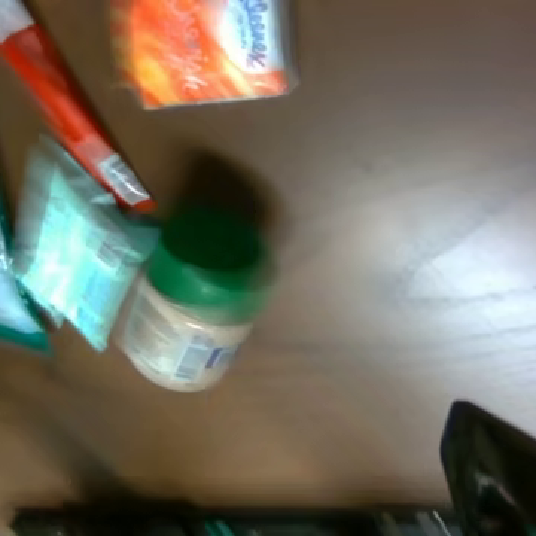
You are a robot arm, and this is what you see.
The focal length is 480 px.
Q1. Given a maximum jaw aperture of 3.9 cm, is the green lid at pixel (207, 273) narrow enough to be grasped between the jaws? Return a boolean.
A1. False

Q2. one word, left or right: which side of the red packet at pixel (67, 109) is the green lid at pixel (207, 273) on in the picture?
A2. right

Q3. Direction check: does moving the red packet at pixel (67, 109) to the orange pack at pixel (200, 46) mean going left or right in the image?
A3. right

